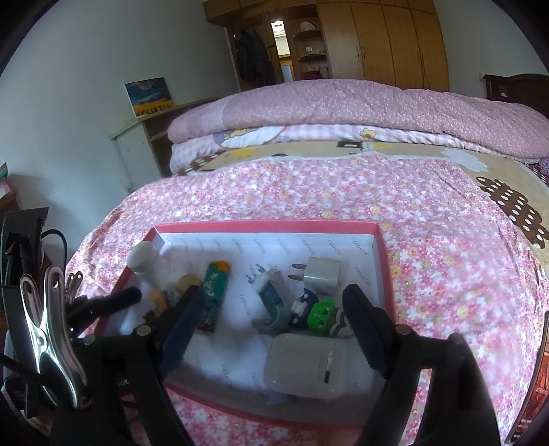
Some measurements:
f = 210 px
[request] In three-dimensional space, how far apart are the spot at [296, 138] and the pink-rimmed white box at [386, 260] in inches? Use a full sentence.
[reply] The real-world distance between the spot at [296, 138] and the pink-rimmed white box at [386, 260] is approximately 22.7in.
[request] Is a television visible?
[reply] no
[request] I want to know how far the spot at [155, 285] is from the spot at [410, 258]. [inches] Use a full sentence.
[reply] Measured in 3D, the distance from the spot at [155, 285] to the spot at [410, 258] is 11.0in.
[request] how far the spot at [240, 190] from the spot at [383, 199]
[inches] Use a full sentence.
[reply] In the real scene, the spot at [240, 190] and the spot at [383, 199] are separated by 9.6in, point to point.
